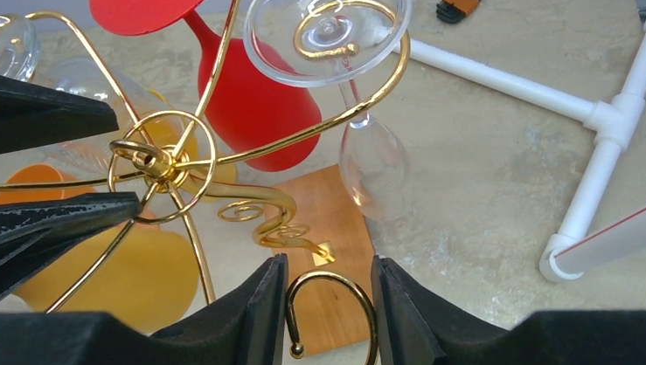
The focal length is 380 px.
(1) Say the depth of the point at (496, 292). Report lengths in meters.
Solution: about 0.416 meters
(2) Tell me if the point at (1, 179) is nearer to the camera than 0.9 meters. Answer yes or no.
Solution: yes
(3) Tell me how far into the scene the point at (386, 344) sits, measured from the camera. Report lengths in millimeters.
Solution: about 104 millimeters
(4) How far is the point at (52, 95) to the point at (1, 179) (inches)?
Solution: about 25.3 inches
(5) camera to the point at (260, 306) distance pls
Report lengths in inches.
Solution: about 3.4 inches
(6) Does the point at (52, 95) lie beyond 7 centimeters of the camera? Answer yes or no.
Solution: yes
